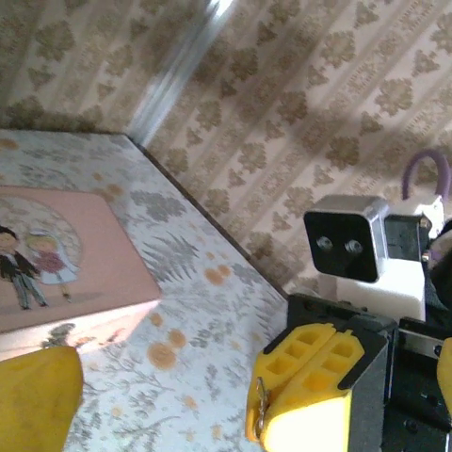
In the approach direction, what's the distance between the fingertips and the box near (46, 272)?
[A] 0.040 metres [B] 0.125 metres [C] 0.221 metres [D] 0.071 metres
C
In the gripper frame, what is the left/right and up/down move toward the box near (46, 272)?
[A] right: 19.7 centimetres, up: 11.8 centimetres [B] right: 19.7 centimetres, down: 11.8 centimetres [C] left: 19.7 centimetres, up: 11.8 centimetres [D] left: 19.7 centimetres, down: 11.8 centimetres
D
